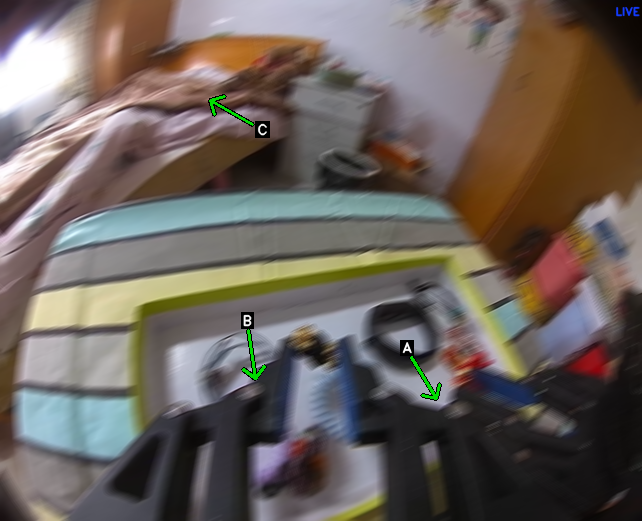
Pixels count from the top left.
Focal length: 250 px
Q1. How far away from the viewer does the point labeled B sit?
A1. Roughly 9.2 cm from the viewpoint.

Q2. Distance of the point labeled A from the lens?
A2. Its depth is about 16.3 cm.

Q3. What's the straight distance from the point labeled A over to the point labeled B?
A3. 14.9 cm or so.

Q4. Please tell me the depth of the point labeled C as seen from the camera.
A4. 70.7 cm or so.

